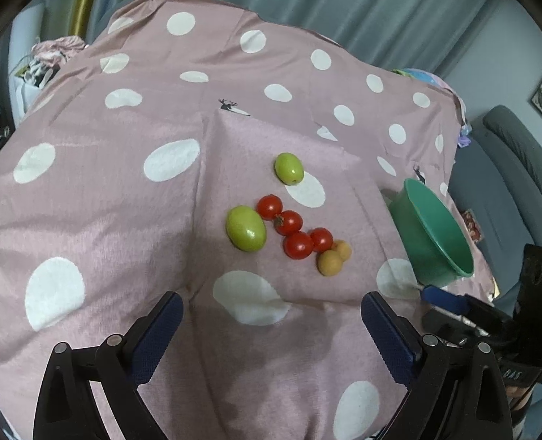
nearer of the point at [105, 110] and the point at [192, 108]: The point at [105, 110]
depth of the point at [387, 182]: 45.1 centimeters
the point at [422, 177] range from camera: 58.8 centimeters
camera depth of the point at [244, 47]: 42.8 centimeters
farthest of the point at [450, 178] and the point at [353, 232]: The point at [450, 178]
